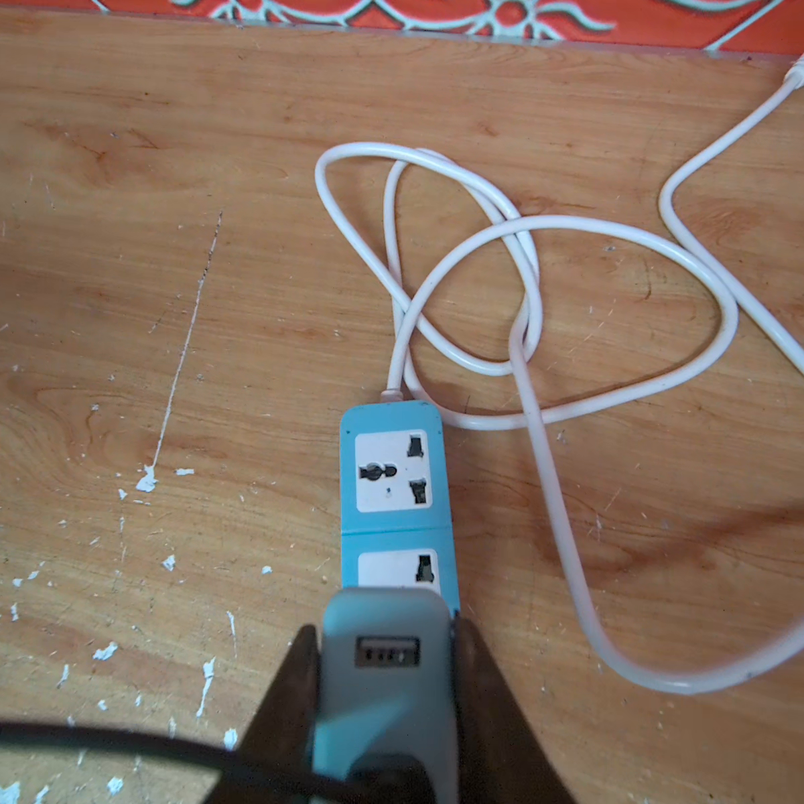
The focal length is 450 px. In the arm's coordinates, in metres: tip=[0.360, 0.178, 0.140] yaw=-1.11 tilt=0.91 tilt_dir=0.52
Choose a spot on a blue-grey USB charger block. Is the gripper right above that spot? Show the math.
Blue-grey USB charger block: at (388, 668)
Spot straight below the gripper: (391, 648)
Gap right in the image ≈ 0.001 m
Gap up in the image ≈ -0.003 m
Image right, in the arm's axes = (cos(yaw), sin(yaw)) = (cos(-1.11), sin(-1.11)) = (0.445, -0.896)
Image up, in the arm's axes = (-sin(yaw), cos(yaw)) = (0.896, 0.445)
Move = gap right · image right + gap up · image up = 0.001 · (0.445, -0.896) + (-0.003) · (0.896, 0.445) = (-0.002, -0.002) m
Goal = tip + move = (0.360, 0.178) + (-0.002, -0.002) = (0.358, 0.176) m
Distance to move = √((-0.002)² + (-0.002)²) = 0.003 m
Lined up (within 0.02 m)? 0.003 < 0.02, so yes
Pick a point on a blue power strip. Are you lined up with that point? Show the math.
Blue power strip: at (395, 474)
Spot straight below the gripper: (391, 648)
Gap right in the image ≈ -0.005 m
Gap up in the image ≈ 0.060 m
Image right, in the arm's axes = (cos(yaw), sin(yaw)) = (cos(-1.11), sin(-1.11)) = (0.445, -0.896)
Image up, in the arm's axes = (-sin(yaw), cos(yaw)) = (0.896, 0.445)
Move = gap right · image right + gap up · image up = -0.005 · (0.445, -0.896) + 0.060 · (0.896, 0.445) = (0.052, 0.031) m
Goal = tip + move = (0.360, 0.178) + (0.052, 0.031) = (0.412, 0.209) m
Distance to move = √(0.052² + 0.031²) = 0.061 m
Lined up (within 0.02 m)? 0.061 ≥ 0.02, so no
